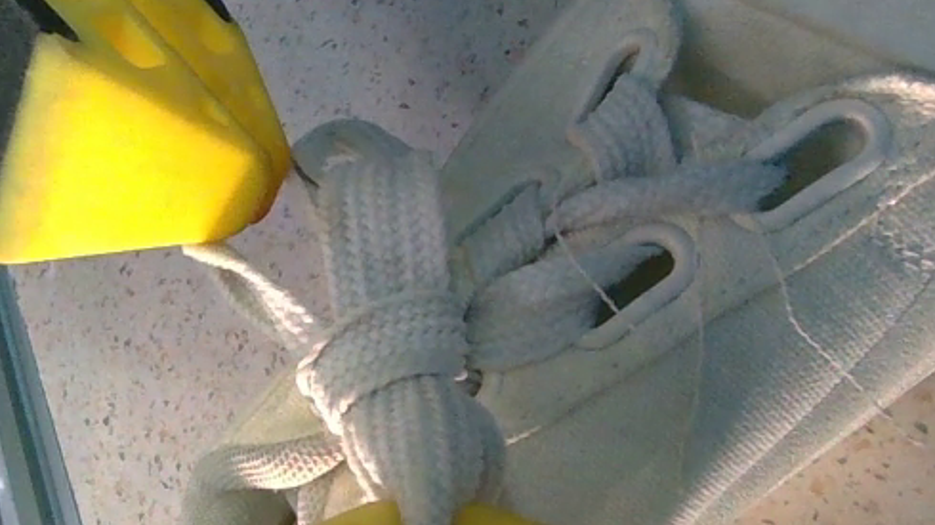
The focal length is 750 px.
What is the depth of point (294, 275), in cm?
23.7
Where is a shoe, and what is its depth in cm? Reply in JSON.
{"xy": [727, 214], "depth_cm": 10.9}
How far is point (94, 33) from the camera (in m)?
0.099
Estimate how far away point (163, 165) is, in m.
0.104
